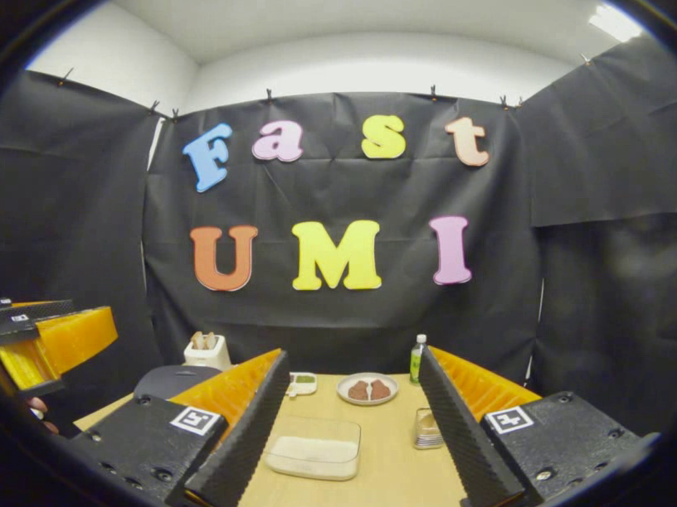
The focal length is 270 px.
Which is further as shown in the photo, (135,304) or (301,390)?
(135,304)

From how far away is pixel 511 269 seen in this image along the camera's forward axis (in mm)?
982

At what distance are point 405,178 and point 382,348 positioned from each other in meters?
0.814

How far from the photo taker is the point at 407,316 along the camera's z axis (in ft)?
3.334

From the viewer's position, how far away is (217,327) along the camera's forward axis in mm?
1034

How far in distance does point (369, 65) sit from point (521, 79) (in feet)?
3.707

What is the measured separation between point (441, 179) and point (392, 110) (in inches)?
18.35

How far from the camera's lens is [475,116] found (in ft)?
3.512

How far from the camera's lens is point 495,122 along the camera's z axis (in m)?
1.054

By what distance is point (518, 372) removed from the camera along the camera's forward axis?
36.42 inches

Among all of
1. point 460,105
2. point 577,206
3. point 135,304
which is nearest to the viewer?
point 577,206

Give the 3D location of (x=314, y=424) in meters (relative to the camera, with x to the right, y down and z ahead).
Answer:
(-0.071, 0.530, 0.584)

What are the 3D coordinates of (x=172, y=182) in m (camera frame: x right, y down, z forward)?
(-0.750, -0.355, 0.986)

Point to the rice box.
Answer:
(314, 453)

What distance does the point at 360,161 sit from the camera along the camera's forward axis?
108.2cm

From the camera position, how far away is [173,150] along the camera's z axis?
98.5cm

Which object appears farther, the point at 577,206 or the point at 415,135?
the point at 415,135

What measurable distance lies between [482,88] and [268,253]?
1670 millimetres
